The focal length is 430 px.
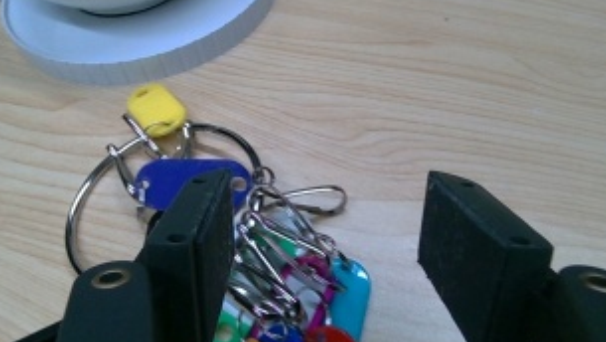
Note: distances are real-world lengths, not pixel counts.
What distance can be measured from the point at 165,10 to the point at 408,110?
0.147m

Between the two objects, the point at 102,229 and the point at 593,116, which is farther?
the point at 593,116

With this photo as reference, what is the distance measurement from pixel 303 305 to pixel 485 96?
13.7 centimetres

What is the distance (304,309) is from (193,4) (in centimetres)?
18.4

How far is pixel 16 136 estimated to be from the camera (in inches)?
8.49

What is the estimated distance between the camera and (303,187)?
0.617 feet

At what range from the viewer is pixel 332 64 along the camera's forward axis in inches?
9.13

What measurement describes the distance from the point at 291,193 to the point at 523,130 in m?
0.110

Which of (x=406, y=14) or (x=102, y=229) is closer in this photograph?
(x=102, y=229)

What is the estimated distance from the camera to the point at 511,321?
0.073 m

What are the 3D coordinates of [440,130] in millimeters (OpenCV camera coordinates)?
(63, -19, 202)

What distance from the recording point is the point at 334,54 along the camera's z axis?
23.7cm

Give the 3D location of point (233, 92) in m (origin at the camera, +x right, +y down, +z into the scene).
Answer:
(-0.036, -0.040, 0.224)

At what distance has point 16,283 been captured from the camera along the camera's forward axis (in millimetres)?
168

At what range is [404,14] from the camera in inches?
9.99

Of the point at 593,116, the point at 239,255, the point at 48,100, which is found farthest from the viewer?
the point at 48,100

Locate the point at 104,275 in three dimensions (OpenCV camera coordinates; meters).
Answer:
(-0.031, 0.016, 0.065)

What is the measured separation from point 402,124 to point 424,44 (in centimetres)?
5.9

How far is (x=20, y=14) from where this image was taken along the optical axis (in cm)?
25.4

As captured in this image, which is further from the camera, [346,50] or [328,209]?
[346,50]

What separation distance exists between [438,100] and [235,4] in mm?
123

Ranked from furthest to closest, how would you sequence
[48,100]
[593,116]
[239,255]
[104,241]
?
[48,100] → [593,116] → [104,241] → [239,255]

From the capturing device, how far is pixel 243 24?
0.244m
